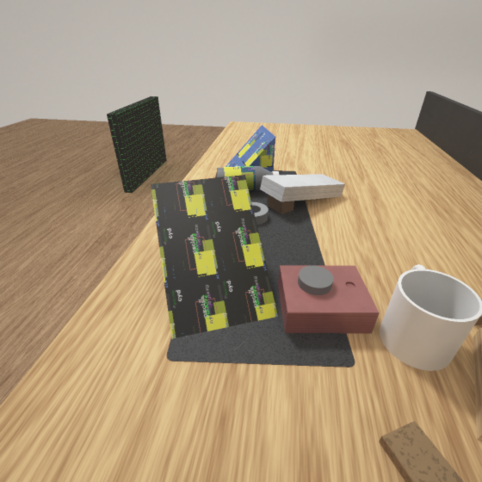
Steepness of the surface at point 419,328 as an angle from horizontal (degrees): 90 degrees
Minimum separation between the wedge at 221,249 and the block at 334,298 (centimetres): 0.5 cm
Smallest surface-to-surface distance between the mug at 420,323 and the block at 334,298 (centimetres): 1.0 cm
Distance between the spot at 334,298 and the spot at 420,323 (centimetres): 9.3 cm
